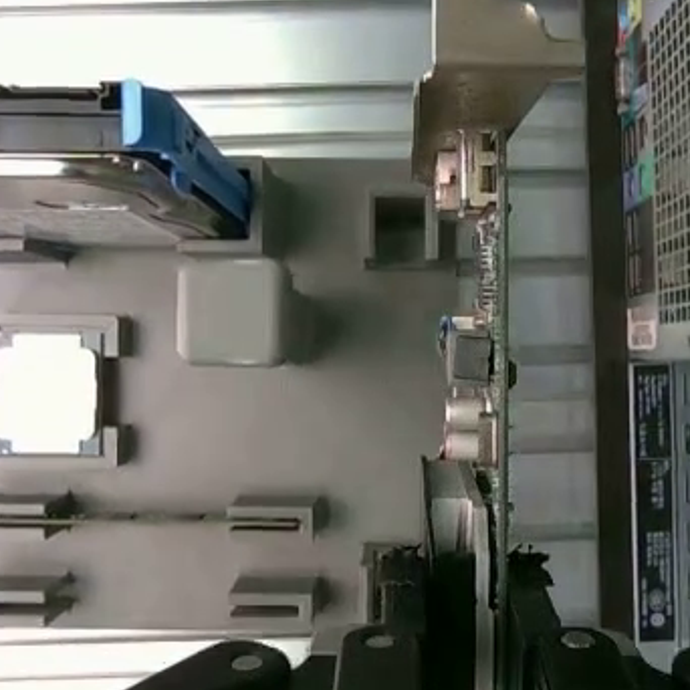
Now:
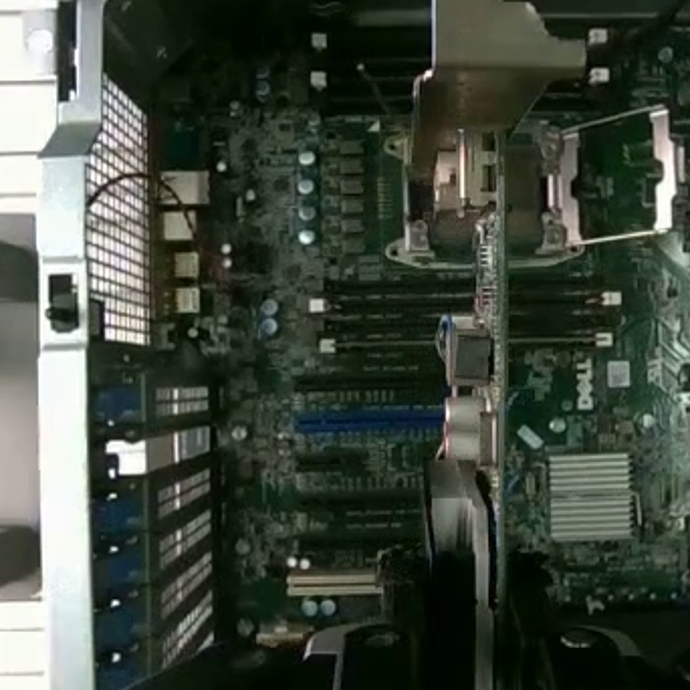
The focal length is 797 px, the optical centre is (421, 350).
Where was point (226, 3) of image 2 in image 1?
out of view
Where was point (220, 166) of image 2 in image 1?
out of view
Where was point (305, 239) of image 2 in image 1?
out of view
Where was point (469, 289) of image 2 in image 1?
out of view
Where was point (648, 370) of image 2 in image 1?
out of view
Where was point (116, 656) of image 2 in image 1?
out of view
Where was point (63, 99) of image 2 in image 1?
out of view
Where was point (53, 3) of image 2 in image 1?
out of view
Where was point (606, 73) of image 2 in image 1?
out of view
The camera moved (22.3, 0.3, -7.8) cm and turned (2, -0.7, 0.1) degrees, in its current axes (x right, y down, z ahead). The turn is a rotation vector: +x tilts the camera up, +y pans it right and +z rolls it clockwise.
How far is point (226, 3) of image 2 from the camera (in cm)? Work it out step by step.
Match in image 1: out of view, so can't triangulate
Depth by eye ≈ 38.9 cm
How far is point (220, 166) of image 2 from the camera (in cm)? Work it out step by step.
Match in image 1: out of view, so can't triangulate
Depth by eye ≈ 40.6 cm
